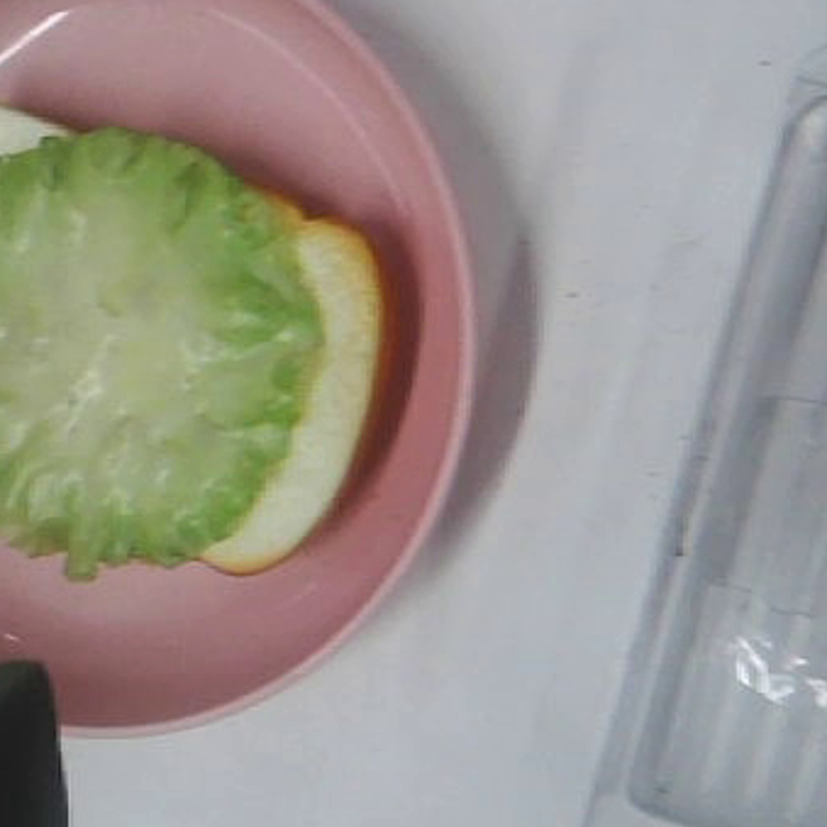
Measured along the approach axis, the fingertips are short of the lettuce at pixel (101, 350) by 20 cm.
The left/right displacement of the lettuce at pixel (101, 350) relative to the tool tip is 8 cm left.
